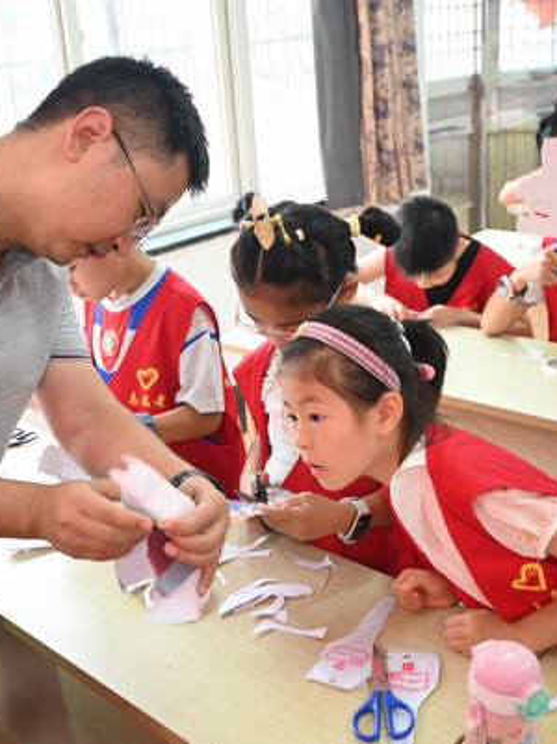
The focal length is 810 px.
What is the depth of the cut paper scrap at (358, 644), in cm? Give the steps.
Edge pixels: (390, 597), (331, 687)
Real size ≈ 15.4 cm
Apparent size = √((390 − 331)² + (687 − 597)²) = 108 px
Depth = focal length × real size ÷ apparent size = 810 × 15.4 ÷ 108 = 115.5 cm
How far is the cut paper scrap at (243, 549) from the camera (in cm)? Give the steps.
Edge pixels: (219, 560), (271, 550)
Real size ≈ 9.8 cm
Apparent size = √((271 − 219)² + (560 − 550)²) = 53 px
Depth = focal length × real size ÷ apparent size = 810 × 9.8 ÷ 53 = 149.8 cm
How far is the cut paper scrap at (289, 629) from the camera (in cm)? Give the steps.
Edge pixels: (254, 627), (327, 631)
Real size ≈ 11.2 cm
Apparent size = √((327 − 254)² + (631 − 627)²) = 73 px
Depth = focal length × real size ÷ apparent size = 810 × 11.2 ÷ 73 = 124.3 cm
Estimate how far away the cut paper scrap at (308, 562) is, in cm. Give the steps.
Edge pixels: (292, 561), (334, 564)
Real size ≈ 7.4 cm
Apparent size = √((334 − 292)² + (564 − 561)²) = 42 px
Depth = focal length × real size ÷ apparent size = 810 × 7.4 ÷ 42 = 142.7 cm
